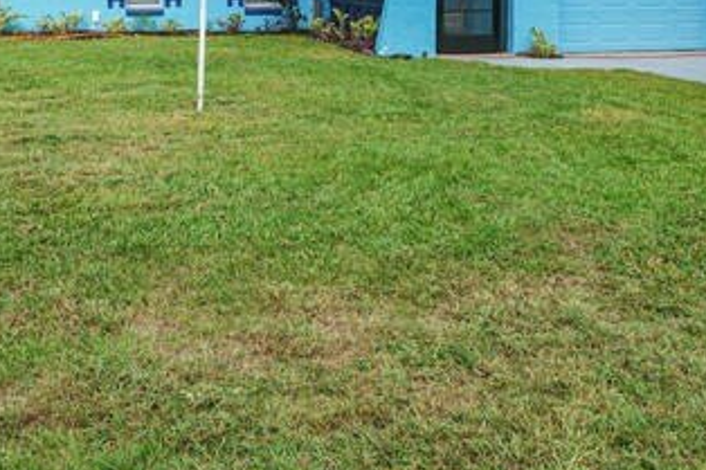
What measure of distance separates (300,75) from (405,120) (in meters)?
3.21

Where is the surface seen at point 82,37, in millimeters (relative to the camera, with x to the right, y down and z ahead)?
(-4250, -3110, 18043)

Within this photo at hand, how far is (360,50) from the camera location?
52.8 ft

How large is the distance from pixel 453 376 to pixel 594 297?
116 cm

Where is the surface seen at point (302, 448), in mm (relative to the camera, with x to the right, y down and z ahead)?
(-146, 609, 3374)

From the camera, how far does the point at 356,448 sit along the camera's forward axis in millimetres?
3390

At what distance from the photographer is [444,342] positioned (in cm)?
430

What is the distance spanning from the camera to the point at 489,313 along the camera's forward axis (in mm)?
4649

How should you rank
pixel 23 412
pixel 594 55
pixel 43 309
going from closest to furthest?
pixel 23 412 < pixel 43 309 < pixel 594 55

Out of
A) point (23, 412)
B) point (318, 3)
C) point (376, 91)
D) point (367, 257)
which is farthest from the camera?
point (318, 3)

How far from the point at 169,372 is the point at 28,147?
4.42 m

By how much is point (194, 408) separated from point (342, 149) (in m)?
4.44

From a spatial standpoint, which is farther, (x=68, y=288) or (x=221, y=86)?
(x=221, y=86)

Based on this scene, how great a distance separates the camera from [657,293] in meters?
4.99

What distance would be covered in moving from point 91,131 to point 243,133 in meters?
1.15

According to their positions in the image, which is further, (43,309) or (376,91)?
(376,91)

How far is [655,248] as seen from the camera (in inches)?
221

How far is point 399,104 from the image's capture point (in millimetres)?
10194

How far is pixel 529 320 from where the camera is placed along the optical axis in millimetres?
4590

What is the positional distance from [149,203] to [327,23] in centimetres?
1267

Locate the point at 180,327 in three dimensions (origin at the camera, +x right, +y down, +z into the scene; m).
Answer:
(-0.65, 0.35, 4.38)

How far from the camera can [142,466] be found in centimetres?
322

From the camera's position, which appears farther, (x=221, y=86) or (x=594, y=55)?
(x=594, y=55)
